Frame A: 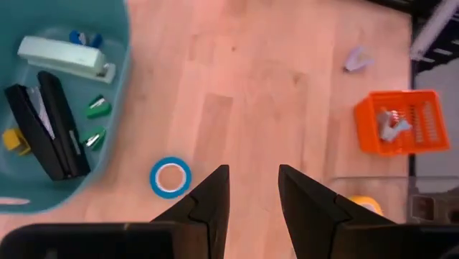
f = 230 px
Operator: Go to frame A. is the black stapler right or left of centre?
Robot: left
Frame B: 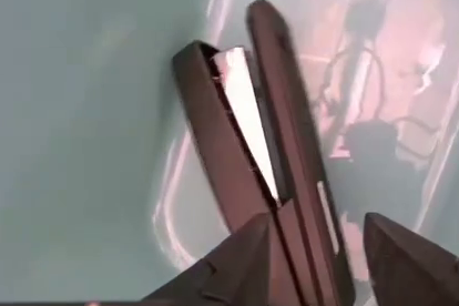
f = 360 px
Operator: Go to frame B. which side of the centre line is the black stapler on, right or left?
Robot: right
